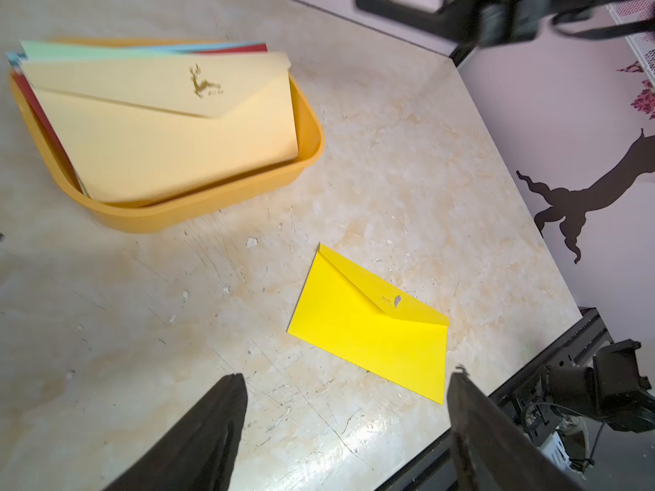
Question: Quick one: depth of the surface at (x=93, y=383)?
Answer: 22 cm

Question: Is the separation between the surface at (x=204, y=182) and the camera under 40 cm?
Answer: yes

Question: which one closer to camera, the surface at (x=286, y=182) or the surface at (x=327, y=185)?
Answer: the surface at (x=286, y=182)

